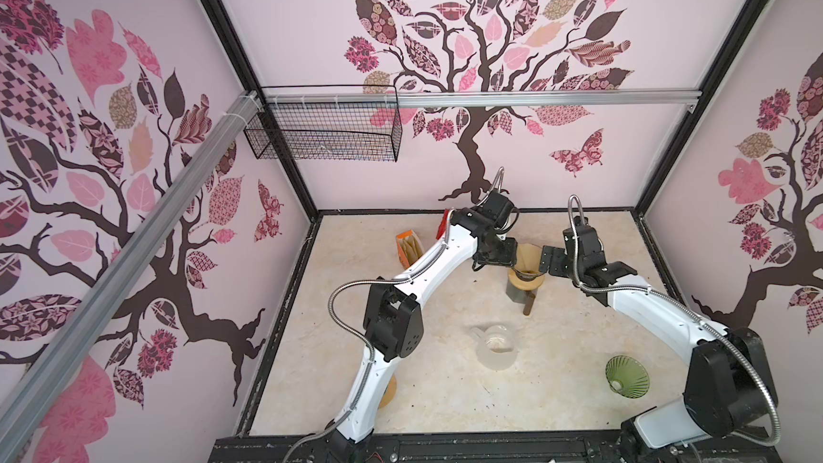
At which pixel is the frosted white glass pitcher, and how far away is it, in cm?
(496, 348), 91.6 cm
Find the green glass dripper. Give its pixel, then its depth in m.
(626, 376), 0.844 m
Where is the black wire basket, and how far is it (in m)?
(314, 123), 0.965 m
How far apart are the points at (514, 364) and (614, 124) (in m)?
0.759
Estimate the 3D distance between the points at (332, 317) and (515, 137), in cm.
77.7
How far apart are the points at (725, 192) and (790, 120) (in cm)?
20.9
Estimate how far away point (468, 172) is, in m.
1.164
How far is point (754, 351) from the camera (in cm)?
45.0
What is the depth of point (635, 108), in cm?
100.8
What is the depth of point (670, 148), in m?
1.065
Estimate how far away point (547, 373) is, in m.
0.879
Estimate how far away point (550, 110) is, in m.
1.004
